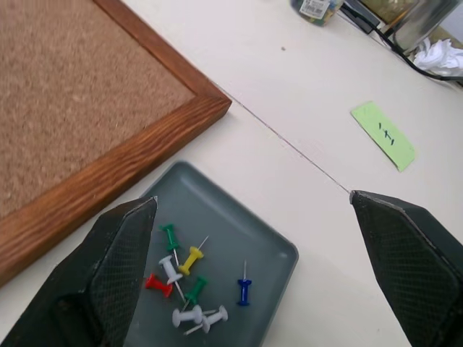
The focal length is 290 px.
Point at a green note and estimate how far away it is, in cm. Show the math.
Location: (378, 126)
Endpoints: (361, 106), (410, 163)
Size in pixels = √((410 − 361)² + (163 − 106)²) = 75 px
Physical size ≈ 7.8 cm
Distance = focal length × physical size / size in pixels = 290 × 7.8 / 75 = 30.2 cm
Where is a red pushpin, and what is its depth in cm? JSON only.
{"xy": [153, 282], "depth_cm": 14.2}
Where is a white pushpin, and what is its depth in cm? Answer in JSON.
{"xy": [222, 314], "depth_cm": 14.9}
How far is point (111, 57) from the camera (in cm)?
18.0
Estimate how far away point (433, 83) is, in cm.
44.1
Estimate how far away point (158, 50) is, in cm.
19.8
